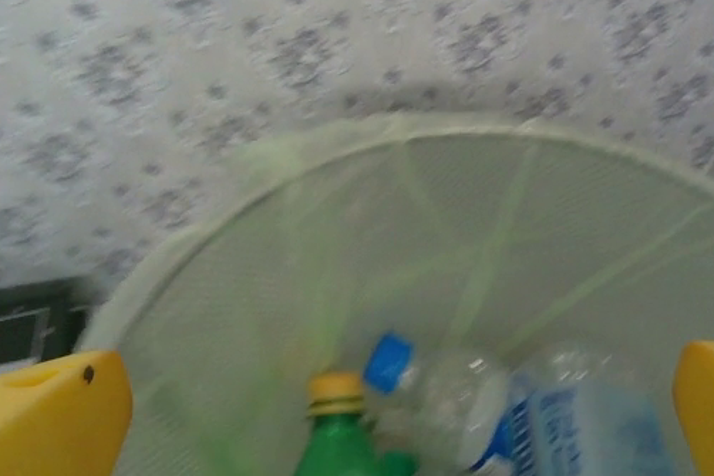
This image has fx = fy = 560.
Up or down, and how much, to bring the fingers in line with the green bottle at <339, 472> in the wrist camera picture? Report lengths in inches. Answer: 7.0 down
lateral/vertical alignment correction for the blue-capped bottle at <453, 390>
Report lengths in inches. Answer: 1.2 to the right, then 6.5 down
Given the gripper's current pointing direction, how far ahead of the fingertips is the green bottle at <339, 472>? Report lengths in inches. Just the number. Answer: 4.3
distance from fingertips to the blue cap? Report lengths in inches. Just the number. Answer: 8.7
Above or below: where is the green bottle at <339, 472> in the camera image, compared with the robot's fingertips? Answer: below
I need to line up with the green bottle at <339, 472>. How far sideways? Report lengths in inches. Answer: 1.1 to the left
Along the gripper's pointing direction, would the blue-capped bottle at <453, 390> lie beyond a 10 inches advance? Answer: no
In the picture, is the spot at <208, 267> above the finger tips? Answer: yes
